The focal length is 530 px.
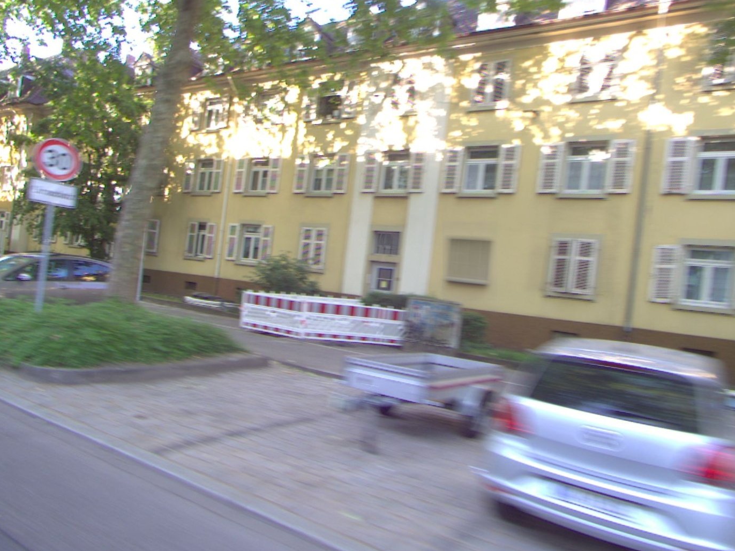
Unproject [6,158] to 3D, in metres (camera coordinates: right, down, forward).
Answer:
(-23.29, -7.22, 34.71)

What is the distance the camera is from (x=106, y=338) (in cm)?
745

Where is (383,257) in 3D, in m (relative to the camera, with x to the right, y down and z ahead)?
(0.61, -0.63, 19.52)

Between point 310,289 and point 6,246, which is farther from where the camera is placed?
point 6,246

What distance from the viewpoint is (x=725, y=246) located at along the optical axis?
46.4 ft

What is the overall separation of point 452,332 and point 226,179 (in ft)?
49.5

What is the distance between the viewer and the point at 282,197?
74.0 feet

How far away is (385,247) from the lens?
68.8ft

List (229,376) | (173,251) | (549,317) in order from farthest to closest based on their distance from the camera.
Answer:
1. (173,251)
2. (549,317)
3. (229,376)

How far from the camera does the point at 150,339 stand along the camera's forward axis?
8116mm

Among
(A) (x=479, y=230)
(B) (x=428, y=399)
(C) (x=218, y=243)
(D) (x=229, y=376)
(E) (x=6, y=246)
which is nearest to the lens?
(B) (x=428, y=399)

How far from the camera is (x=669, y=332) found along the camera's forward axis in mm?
14520

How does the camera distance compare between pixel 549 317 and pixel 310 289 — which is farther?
pixel 310 289

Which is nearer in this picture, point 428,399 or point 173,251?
point 428,399

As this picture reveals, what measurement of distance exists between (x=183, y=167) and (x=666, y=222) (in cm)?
2103

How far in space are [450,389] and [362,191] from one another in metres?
14.9

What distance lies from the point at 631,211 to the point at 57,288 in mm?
14875

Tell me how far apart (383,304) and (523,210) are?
582cm

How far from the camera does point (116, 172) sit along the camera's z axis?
24.9 metres

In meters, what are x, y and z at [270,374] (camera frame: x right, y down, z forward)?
(-1.70, 1.67, 9.21)

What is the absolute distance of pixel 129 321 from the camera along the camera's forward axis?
27.9ft

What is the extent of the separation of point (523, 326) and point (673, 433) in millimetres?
13822

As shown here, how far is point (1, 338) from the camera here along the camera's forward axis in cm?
733
